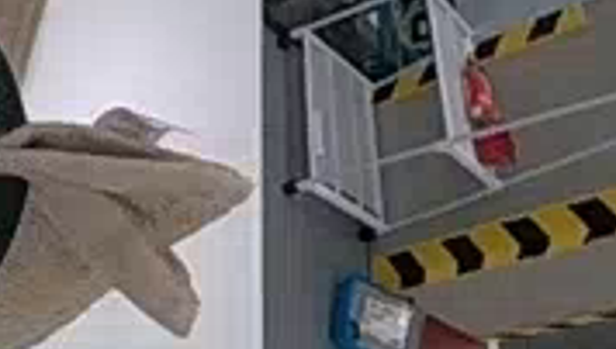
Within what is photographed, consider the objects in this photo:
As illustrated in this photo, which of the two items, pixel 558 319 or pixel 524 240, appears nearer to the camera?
pixel 524 240

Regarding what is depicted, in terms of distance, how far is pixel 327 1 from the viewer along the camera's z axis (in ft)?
8.56

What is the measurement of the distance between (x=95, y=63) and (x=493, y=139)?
5.398 ft

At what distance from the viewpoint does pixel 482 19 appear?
2457mm

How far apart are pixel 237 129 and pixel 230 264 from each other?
107 mm

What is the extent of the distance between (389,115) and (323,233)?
52.6cm

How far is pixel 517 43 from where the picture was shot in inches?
92.04

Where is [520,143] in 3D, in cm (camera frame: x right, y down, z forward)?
(60.7, -9.1, 217.7)

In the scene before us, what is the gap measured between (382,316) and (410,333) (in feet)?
0.35

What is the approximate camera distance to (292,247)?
6.854 feet

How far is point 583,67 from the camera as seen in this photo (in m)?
2.17

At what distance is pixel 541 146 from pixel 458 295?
557 millimetres

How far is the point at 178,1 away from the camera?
543 millimetres

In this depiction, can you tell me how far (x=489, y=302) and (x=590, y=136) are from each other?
2.225 feet

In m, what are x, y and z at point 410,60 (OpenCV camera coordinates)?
(0.351, -0.398, 2.618)

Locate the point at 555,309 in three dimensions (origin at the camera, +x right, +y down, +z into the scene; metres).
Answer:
(0.820, 0.448, 2.541)

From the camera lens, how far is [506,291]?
2377mm

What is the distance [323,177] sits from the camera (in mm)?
2114

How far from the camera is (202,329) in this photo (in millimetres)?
460
